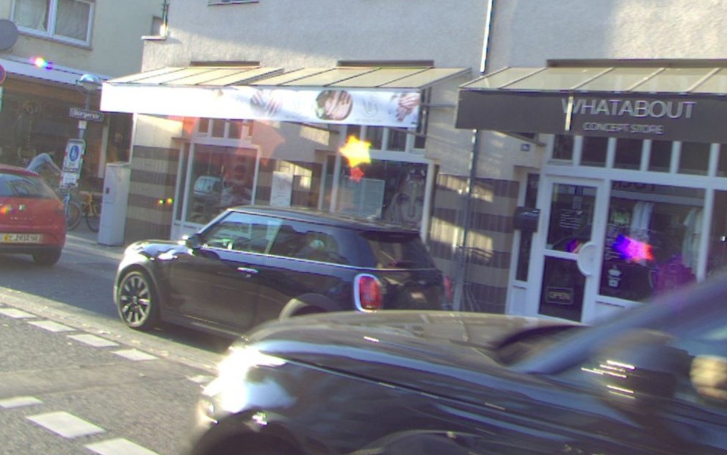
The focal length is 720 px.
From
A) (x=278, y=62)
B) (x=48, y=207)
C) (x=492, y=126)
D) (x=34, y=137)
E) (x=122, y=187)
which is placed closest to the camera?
(x=492, y=126)

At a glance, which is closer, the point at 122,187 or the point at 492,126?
the point at 492,126

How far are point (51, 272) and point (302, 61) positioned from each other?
206 inches

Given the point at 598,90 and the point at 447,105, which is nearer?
the point at 598,90

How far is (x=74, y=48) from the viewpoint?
23.6 meters

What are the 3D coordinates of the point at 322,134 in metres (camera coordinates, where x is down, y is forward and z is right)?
(-1.57, 12.81, -0.67)

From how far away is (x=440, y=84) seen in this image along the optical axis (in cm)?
1018

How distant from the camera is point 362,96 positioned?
10.5 meters

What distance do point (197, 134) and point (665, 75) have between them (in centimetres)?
975

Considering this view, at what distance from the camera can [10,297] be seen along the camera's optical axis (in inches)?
358

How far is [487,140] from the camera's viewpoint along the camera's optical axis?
34.9 feet

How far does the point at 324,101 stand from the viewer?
11.0m

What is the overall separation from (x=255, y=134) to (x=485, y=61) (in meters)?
4.98

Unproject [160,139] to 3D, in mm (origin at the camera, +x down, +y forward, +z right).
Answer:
(-1764, 15685, -4125)

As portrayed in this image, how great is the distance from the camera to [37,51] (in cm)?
2312

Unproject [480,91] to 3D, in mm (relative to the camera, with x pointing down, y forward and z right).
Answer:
(-2016, 10978, 1814)

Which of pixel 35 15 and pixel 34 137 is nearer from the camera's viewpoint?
pixel 35 15

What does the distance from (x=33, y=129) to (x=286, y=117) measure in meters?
14.6

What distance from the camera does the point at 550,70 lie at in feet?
32.9

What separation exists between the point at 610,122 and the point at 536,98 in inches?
40.4

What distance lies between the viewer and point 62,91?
23.6 metres

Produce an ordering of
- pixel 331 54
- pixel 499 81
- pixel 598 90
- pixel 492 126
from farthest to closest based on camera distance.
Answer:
pixel 331 54 → pixel 499 81 → pixel 598 90 → pixel 492 126

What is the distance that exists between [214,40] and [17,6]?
11.3m
